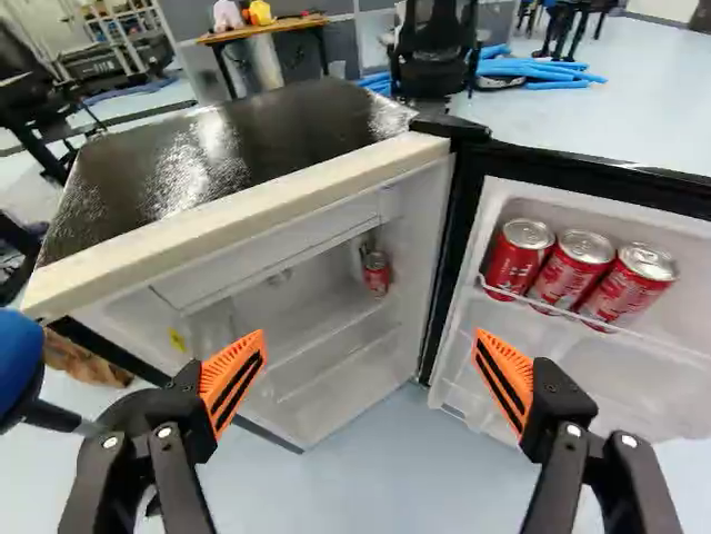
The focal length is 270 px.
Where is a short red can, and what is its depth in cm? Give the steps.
Pixel: (583, 255)
Endpoints: (553, 306), (593, 232)
Size in the image = sqrt((593 - 553)^2 + (306 - 232)^2) = 84 px
Real size ≈ 9.4 cm
Distance = focal length * real size / size in the image = 270 * 9.4 / 84 = 30.2 cm
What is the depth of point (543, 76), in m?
2.604
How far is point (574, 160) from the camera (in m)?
0.260
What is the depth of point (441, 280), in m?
0.511
